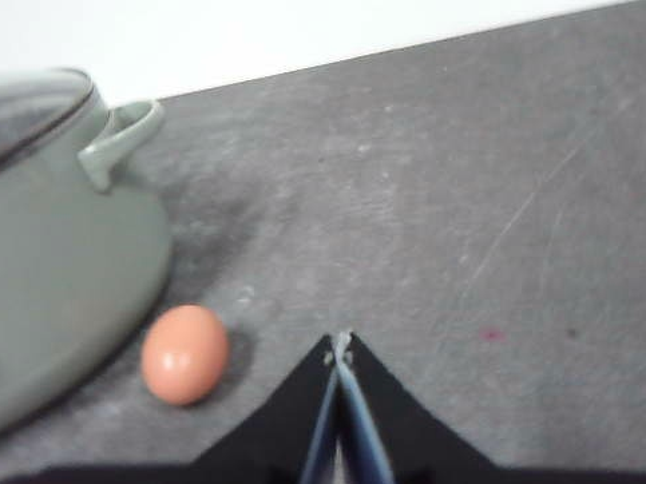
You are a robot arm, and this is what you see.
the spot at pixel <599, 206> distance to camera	36.5 cm
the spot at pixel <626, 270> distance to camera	31.3 cm
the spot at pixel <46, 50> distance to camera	83.4 cm
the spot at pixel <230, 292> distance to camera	39.7 cm
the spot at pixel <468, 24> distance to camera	72.7 cm
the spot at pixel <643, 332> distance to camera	27.7 cm
